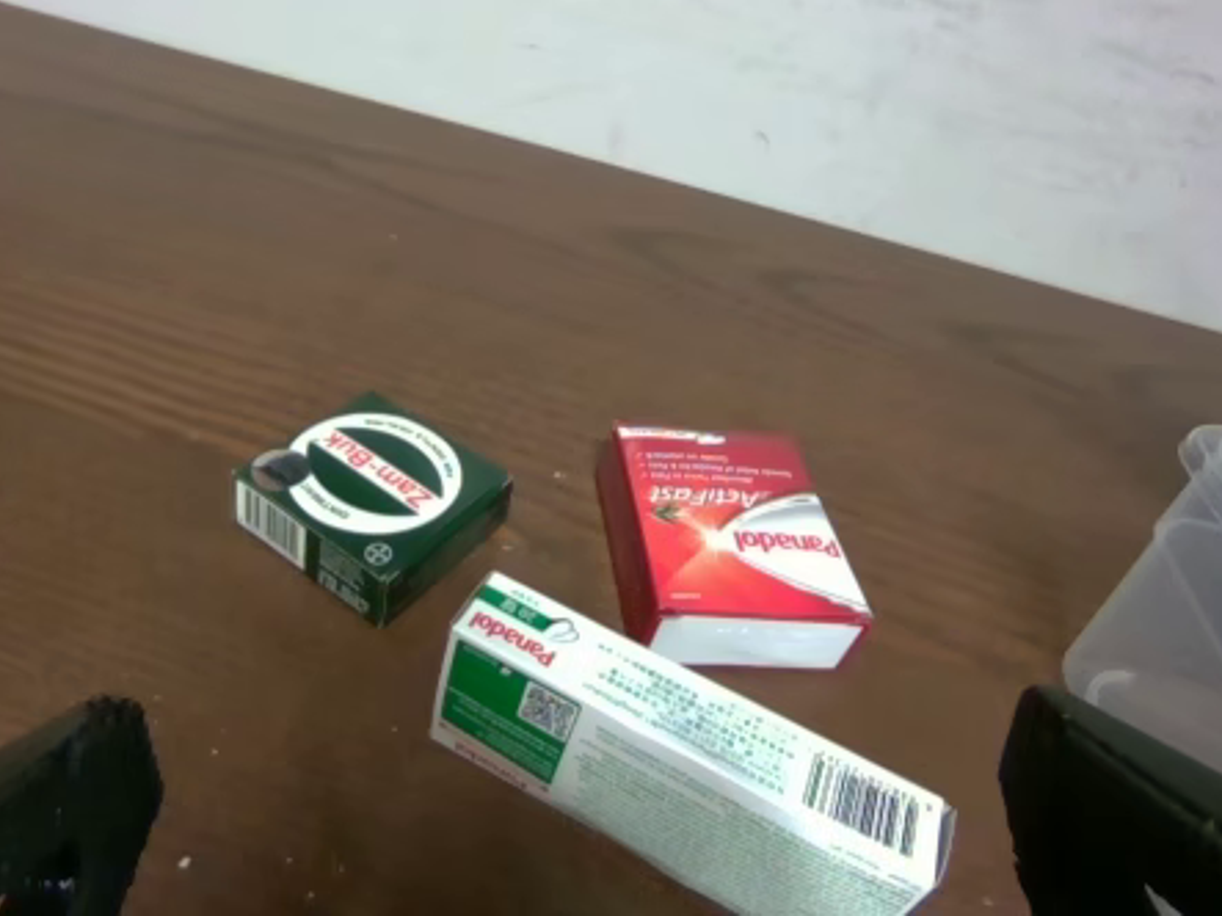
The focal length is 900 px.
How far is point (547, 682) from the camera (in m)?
0.211
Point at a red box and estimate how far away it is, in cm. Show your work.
Location: (737, 583)
Edge pixels: (611, 543), (843, 550)
Apparent span = √((843 − 611)² + (550 − 543)²) = 232 px
Real span ≈ 7.7 cm
Depth = focal length × real span ÷ apparent span = 900 × 7.7 ÷ 232 = 29.9 cm
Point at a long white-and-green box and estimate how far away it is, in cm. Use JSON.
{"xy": [757, 809], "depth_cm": 20.0}
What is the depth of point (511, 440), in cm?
35.6
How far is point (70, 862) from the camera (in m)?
0.082
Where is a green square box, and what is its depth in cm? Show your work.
Location: (371, 500)
Edge pixels: (294, 438), (457, 562)
Apparent span = √((457 − 294)² + (562 − 438)²) = 205 px
Real span ≈ 6.7 cm
Depth = focal length × real span ÷ apparent span = 900 × 6.7 ÷ 205 = 29.4 cm
